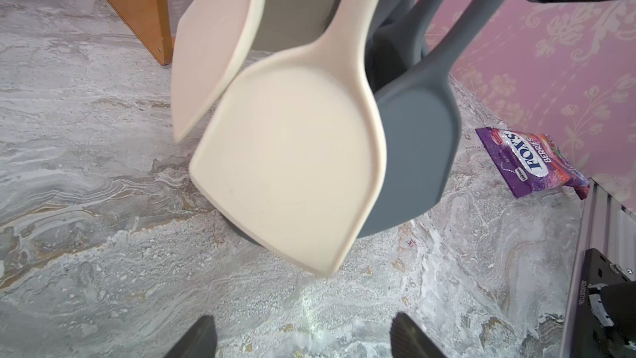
Along the camera's viewing axis, the spatula @ [288, 163] is 5 inches out.
